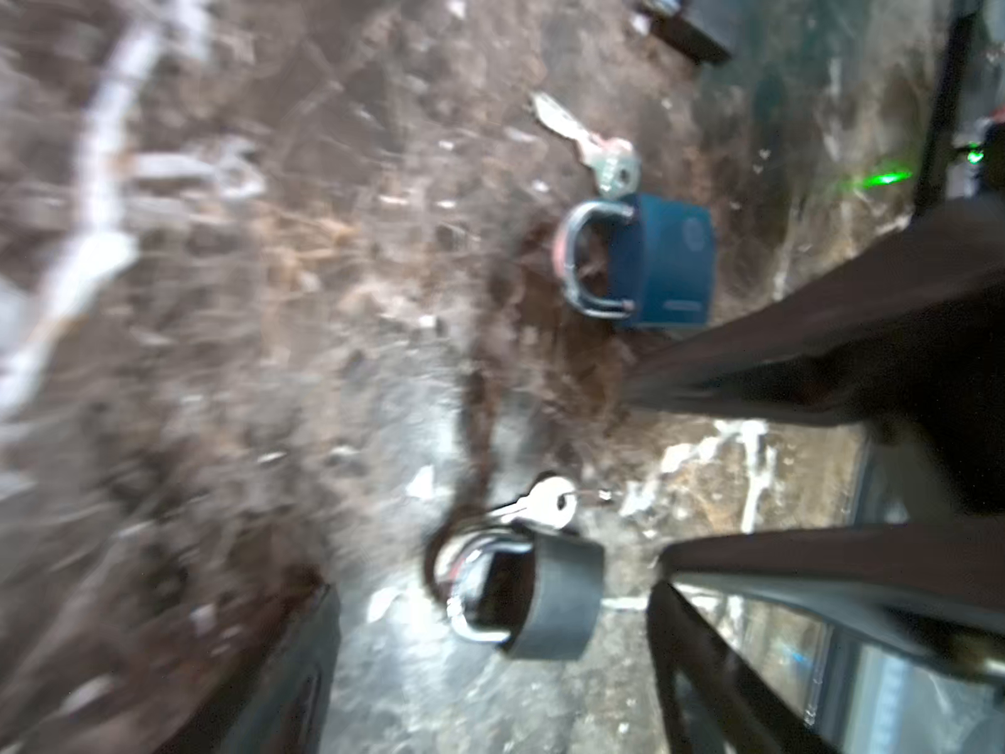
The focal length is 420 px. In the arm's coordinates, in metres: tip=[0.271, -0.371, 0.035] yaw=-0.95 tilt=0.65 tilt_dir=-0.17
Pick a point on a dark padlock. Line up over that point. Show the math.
Dark padlock: pixel (541, 601)
Spot straight below the gripper: (448, 567)
Gap right in the picture ≈ 0.023 m
Gap up in the picture ≈ -0.009 m
Picture right, in the arm's axes = (cos(yaw), sin(yaw)) = (cos(-0.95), sin(-0.95)) = (0.582, -0.813)
Picture up, in the arm's axes = (-sin(yaw), cos(yaw)) = (0.813, 0.582)
Move = gap right × picture right + gap up × picture up = 0.023 × (0.582, -0.813) + (-0.009) × (0.813, 0.582) = (0.006, -0.024) m
Target = tip + move = (0.271, -0.371) + (0.006, -0.024) = (0.277, -0.395) m
Length of the move = √(0.006² + (-0.024)²) = 0.025 m
Lined up before the move (within 0.02 m)? 0.025 ≥ 0.02, so no
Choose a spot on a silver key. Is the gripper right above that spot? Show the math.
Silver key: pixel (608, 155)
Spot straight below the gripper: (448, 567)
Gap right in the picture ≈ 0.053 m
Gap up in the picture ≈ 0.111 m
Picture right, in the arm's axes = (cos(yaw), sin(yaw)) = (cos(-0.95), sin(-0.95)) = (0.582, -0.813)
Picture up, in the arm's axes = (-sin(yaw), cos(yaw)) = (0.813, 0.582)
Move = gap right × picture right + gap up × picture up = 0.053 × (0.582, -0.813) + 0.111 × (0.813, 0.582) = (0.121, 0.022) m
Target = tip + move = (0.271, -0.371) + (0.121, 0.022) = (0.392, -0.349) m
Length of the move = √(0.121² + 0.022²) = 0.123 m
Lined up (within 0.02 m)? 0.123 ≥ 0.02, so no
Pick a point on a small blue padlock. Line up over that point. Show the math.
Small blue padlock: pixel (662, 242)
Spot straight below the gripper: (448, 567)
Gap right in the picture ≈ 0.064 m
Gap up in the picture ≈ 0.084 m
Picture right, in the arm's axes = (cos(yaw), sin(yaw)) = (cos(-0.95), sin(-0.95)) = (0.582, -0.813)
Picture up, in the arm's axes = (-sin(yaw), cos(yaw)) = (0.813, 0.582)
Move = gap right × picture right + gap up × picture up = 0.064 × (0.582, -0.813) + 0.084 × (0.813, 0.582) = (0.106, -0.003) m
Target = tip + move = (0.271, -0.371) + (0.106, -0.003) = (0.377, -0.374) m
Length of the move = √(0.106² + (-0.003)²) = 0.106 m
Lined up before the move (within 0.02 m)? 0.106 ≥ 0.02, so no
